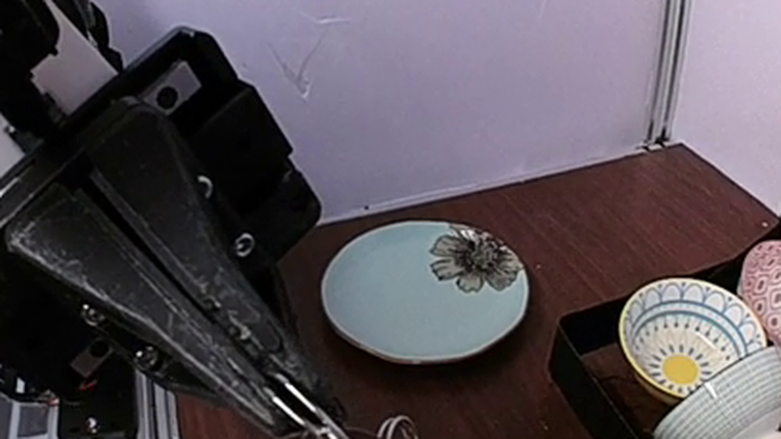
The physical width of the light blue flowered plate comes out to 7.5 inches.
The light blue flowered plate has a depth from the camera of 24.1 inches.
